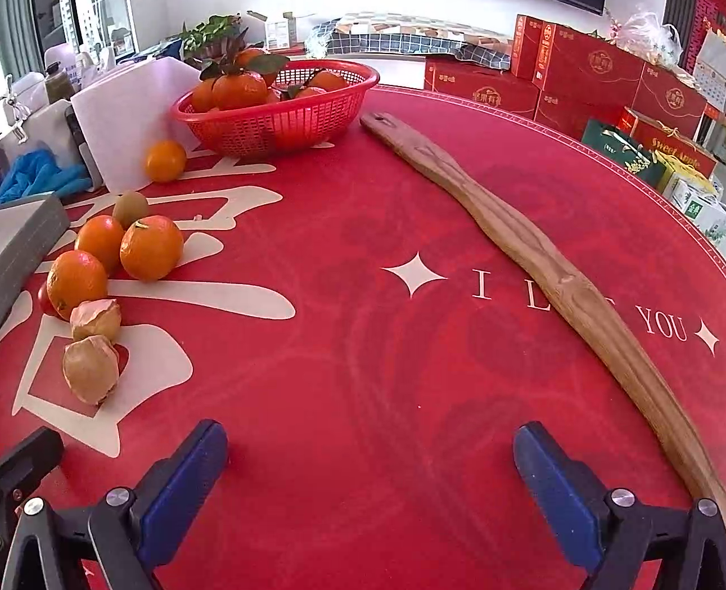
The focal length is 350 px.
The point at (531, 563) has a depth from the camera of eight centimetres.
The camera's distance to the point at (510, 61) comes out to one hundred fourteen centimetres.
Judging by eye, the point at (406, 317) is fifteen centimetres from the camera.
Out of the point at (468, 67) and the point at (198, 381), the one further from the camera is the point at (468, 67).
